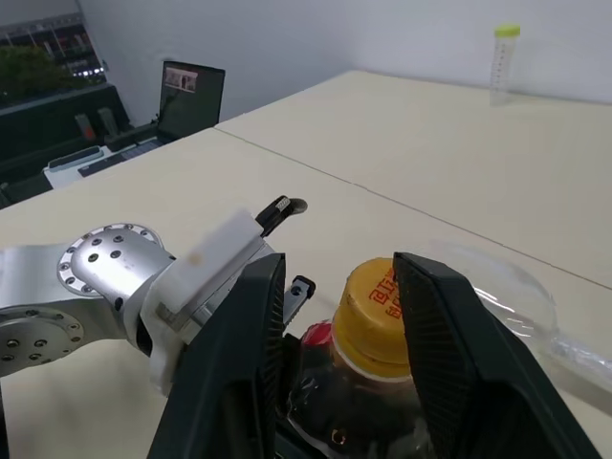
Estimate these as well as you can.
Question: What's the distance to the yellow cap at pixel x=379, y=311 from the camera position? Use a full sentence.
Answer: Seen from the camera, the yellow cap at pixel x=379, y=311 lies at a depth of 0.094 meters.

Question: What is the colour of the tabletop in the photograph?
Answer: Pale cream

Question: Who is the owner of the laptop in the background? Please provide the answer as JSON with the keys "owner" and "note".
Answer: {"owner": null, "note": "The owner of the laptop cannot be determined from the photograph."}

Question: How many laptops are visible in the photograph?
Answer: There is one laptop visible in the photograph.

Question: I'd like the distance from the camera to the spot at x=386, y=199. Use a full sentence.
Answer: The range from the camera to the spot at x=386, y=199 is 0.420 meters.

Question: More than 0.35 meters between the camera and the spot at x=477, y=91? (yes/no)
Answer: yes

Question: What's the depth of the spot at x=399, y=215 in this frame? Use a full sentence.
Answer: The spot at x=399, y=215 appears at a camera distance of 0.394 meters.

